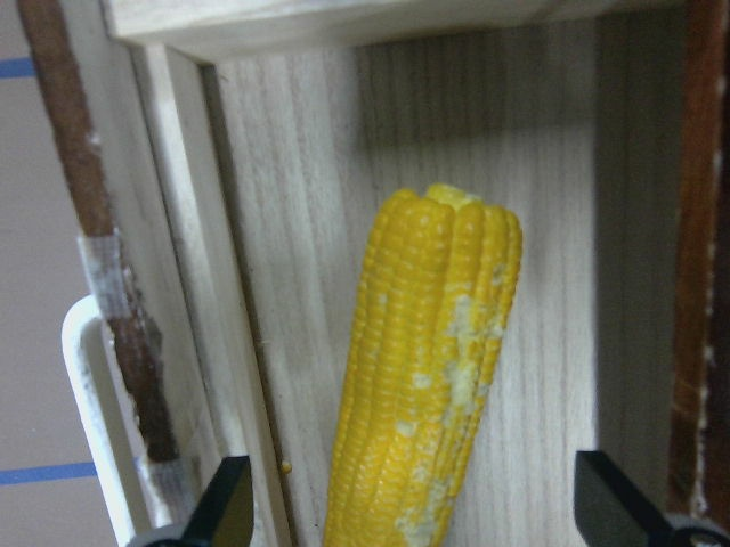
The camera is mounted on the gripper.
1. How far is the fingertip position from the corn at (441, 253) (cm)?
Approx. 6.5 centimetres
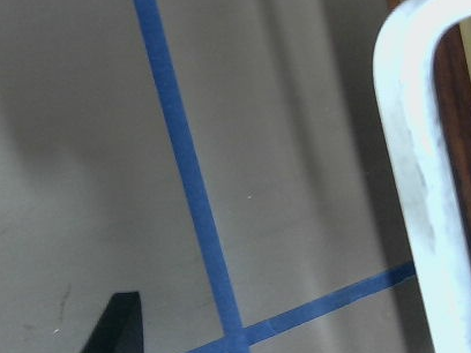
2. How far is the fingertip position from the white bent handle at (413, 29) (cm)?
Approx. 8.6 centimetres
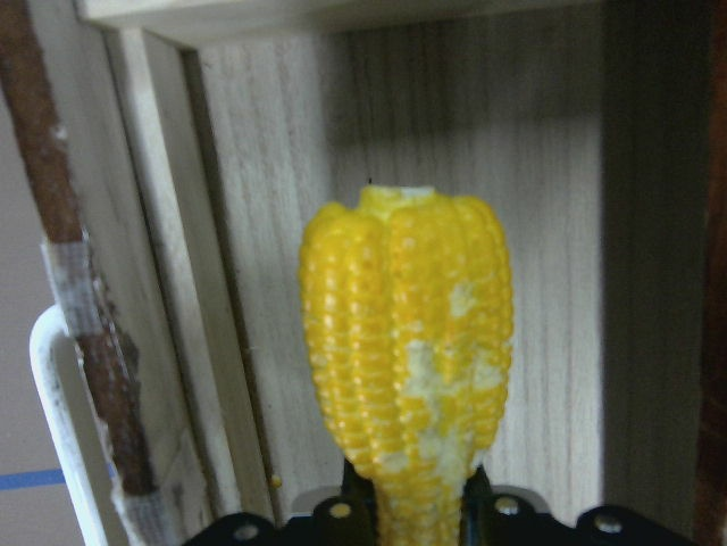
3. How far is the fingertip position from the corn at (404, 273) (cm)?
Approx. 8.1 centimetres
